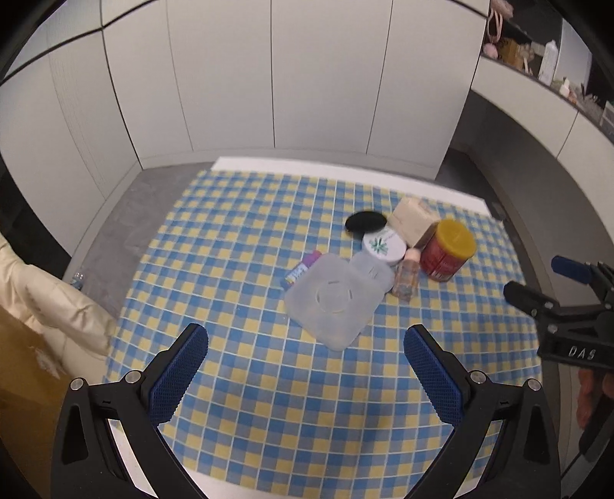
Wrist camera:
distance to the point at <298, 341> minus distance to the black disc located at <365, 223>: -70 mm
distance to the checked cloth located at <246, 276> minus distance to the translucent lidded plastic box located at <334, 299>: 40 mm
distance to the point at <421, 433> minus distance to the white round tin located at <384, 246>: -109 mm
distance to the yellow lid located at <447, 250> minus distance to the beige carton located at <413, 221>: -43 mm
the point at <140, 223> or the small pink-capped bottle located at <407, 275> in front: the small pink-capped bottle located at <407, 275>
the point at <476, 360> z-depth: 206 mm
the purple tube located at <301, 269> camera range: 251 mm
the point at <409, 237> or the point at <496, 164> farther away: the point at <496, 164>
